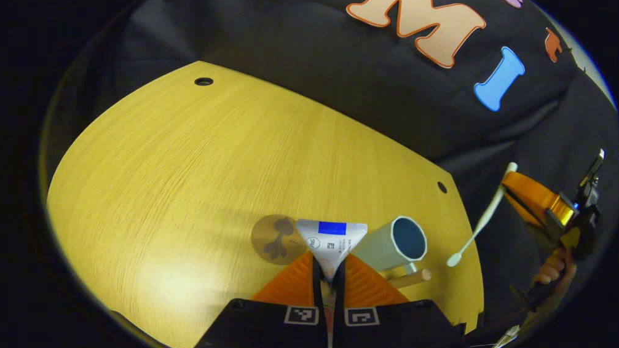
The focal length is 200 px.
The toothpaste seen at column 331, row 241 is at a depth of 0.120 meters.
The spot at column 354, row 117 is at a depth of 0.588 meters.
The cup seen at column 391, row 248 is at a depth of 0.202 meters.
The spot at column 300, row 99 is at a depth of 0.555 meters.
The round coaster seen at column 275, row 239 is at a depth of 0.261 meters.
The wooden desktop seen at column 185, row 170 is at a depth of 0.268 meters.
